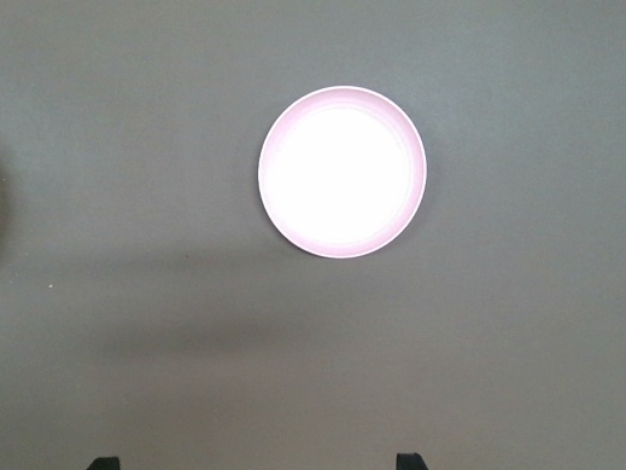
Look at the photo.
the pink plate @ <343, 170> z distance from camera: 557mm
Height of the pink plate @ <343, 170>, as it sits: 19mm
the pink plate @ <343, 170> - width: 197mm
